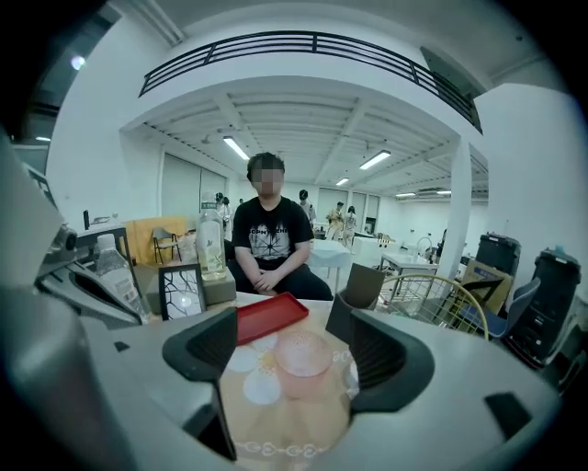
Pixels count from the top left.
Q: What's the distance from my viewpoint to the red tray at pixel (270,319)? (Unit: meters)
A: 0.31m
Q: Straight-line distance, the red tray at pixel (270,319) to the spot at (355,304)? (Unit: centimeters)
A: 21cm
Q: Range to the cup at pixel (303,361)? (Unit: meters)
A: 0.21m
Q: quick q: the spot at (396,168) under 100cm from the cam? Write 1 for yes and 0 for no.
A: 0
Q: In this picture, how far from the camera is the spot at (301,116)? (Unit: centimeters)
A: 184cm
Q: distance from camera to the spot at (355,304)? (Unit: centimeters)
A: 28cm
